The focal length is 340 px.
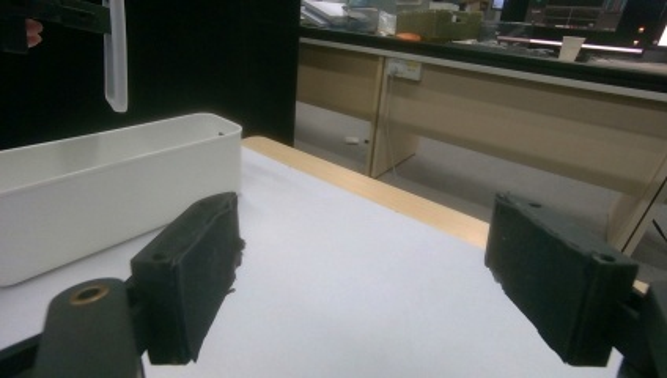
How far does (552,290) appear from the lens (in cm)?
7.5

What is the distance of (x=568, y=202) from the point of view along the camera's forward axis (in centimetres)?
197.9

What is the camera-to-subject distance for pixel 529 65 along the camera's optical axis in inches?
44.12

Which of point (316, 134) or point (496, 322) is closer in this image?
point (496, 322)

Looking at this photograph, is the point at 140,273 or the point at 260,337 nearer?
the point at 140,273

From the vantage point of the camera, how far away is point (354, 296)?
0.32m

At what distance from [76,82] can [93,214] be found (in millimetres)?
699

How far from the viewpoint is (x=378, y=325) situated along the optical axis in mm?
296

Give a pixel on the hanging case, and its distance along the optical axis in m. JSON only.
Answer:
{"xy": [115, 54], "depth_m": 0.289}

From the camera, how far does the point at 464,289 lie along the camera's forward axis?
0.34 meters

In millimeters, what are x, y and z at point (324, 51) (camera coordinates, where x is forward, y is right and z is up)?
(1913, -46, 770)

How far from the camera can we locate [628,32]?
1.46 meters

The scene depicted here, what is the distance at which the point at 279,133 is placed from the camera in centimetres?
155.0

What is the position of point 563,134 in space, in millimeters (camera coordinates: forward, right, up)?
(1433, 974, 228)

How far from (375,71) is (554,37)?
87.5 centimetres

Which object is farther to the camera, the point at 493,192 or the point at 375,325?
the point at 493,192

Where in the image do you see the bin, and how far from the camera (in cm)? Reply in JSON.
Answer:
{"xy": [118, 181], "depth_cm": 33.4}

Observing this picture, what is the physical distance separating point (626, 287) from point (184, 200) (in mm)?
406

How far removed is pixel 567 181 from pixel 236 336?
8.235 ft
